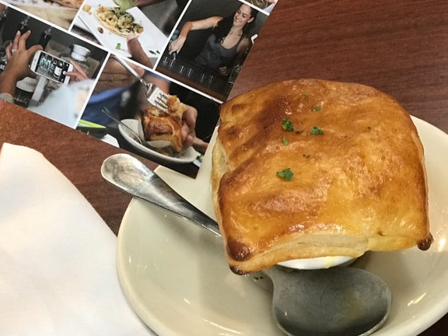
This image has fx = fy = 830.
Quick check: width of the pot pie near column 317, row 174? Give it in mm. No need to be exact.
100
Give me the longest visible dimension of the metal spoon. Give it in mm. No need to be exact.
155
How far away does the pot pie near column 317, row 174 sit from the point where this was shot? Give it in mm. No need to be exact.
384
Find the distance between the metal spoon near column 292, row 289 and the pot pie near column 317, row 174. Give it in mm. No need to be exact.
67
